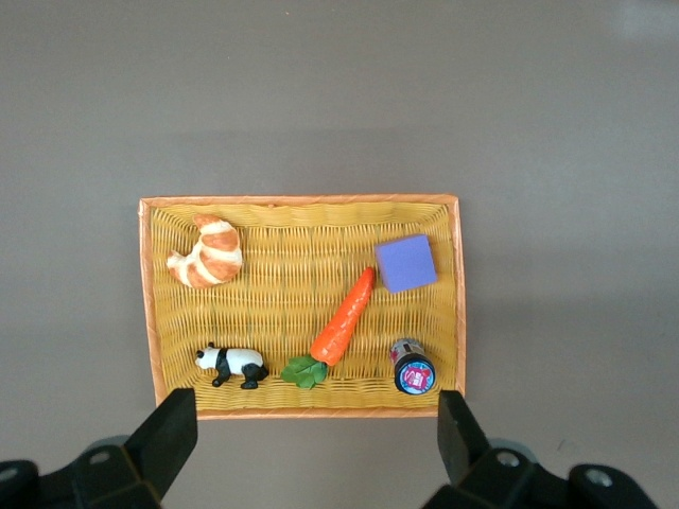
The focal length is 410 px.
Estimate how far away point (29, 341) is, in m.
0.573
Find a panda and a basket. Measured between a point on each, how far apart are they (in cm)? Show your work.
Panda: pixel (229, 361), depth ≈ 54.3 cm
Basket: pixel (308, 246), depth ≈ 56.6 cm
Difference across the image ≈ 18.3 cm
Depth difference = 56.6 − 54.3 = 2.3 cm
Straight-line distance = √(difference across the image² + depth difference²) = √(18.3² + 2.3²) = 18.4 cm
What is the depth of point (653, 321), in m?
0.587
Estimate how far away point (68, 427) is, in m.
0.584
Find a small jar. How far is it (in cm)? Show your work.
Pixel: (414, 370)
Edge pixels: (394, 369), (431, 363)
Apparent size = √((431 − 394)² + (369 − 363)²) = 37 px
Real size ≈ 4.4 cm
Depth = focal length × real size ÷ apparent size = 410 × 4.4 ÷ 37 = 48.8 cm
